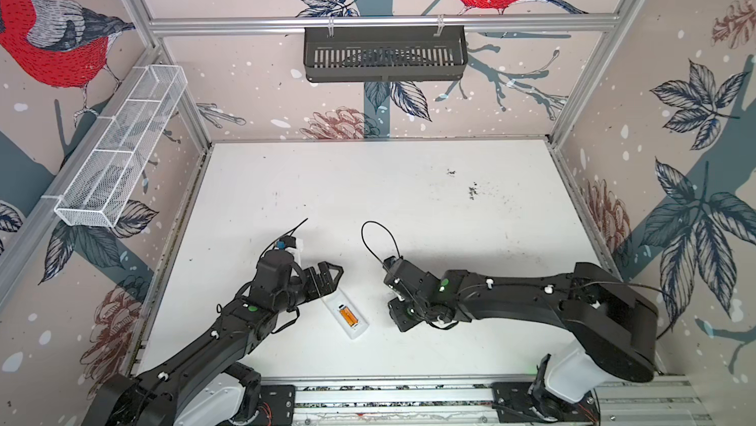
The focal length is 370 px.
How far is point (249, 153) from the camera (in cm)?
124.3
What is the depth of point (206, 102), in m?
1.19
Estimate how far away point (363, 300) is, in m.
0.90
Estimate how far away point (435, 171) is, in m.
1.17
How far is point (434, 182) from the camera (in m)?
1.13
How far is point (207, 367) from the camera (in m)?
0.52
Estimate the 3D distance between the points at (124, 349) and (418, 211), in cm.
81.3
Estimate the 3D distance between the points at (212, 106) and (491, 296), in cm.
102.1
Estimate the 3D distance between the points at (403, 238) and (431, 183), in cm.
21.7
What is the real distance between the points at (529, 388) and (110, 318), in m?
0.92
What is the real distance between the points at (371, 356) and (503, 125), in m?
0.85
